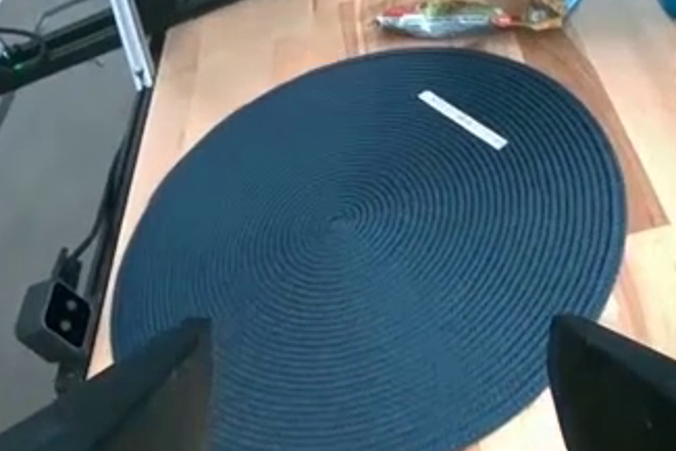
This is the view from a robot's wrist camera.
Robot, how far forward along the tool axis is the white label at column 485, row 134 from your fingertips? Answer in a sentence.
In the gripper's forward direction, the gap from the tips to the white label at column 485, row 134 measures 0.379 m.
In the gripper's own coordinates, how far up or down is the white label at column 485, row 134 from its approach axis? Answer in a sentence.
The gripper's vertical error to the white label at column 485, row 134, expressed in its own frame, is 0.053 m down.
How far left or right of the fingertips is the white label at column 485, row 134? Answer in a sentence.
The left/right displacement of the white label at column 485, row 134 relative to the tool tip is 0.108 m to the right.
